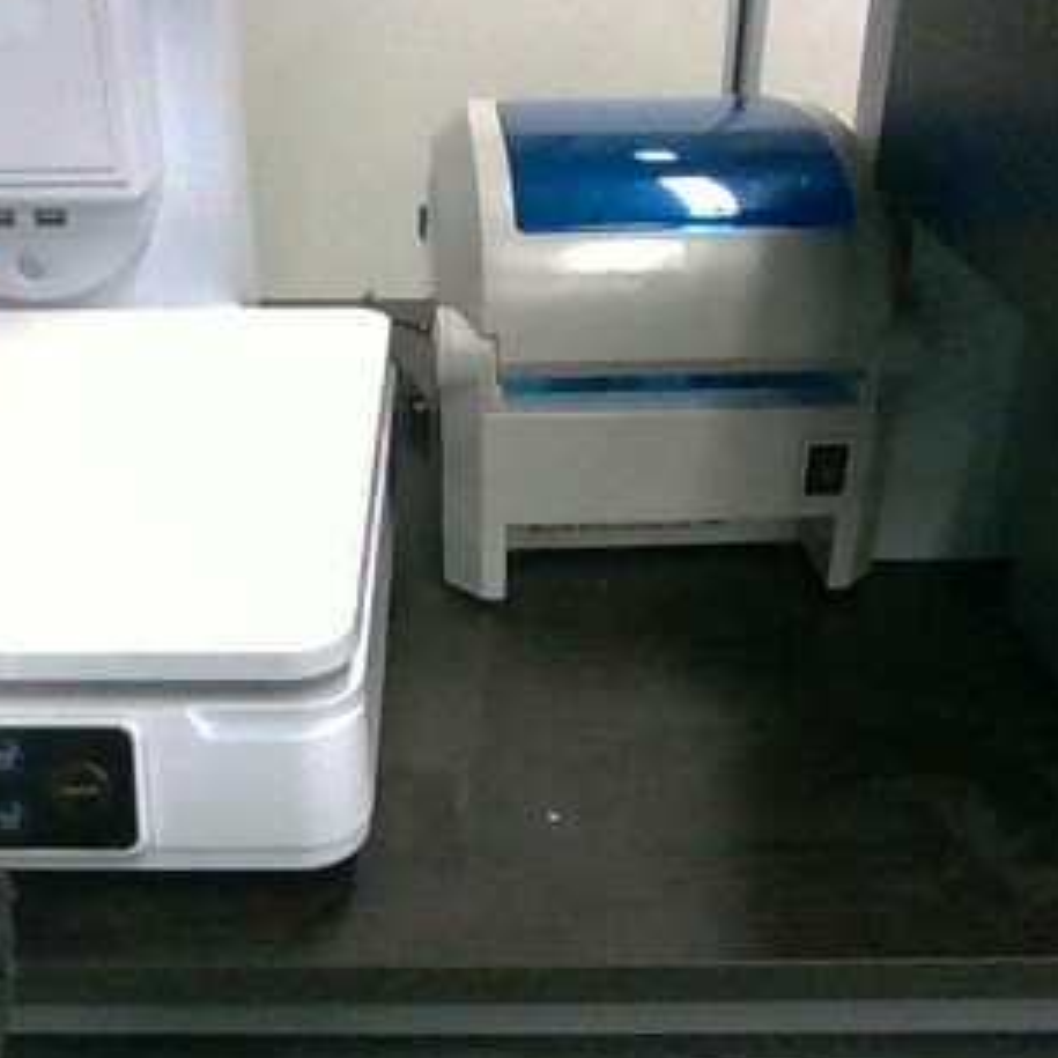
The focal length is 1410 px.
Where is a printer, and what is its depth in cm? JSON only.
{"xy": [664, 275], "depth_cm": 49.7}
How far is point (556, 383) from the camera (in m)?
0.518
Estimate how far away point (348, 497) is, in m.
0.447
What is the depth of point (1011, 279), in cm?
41.8
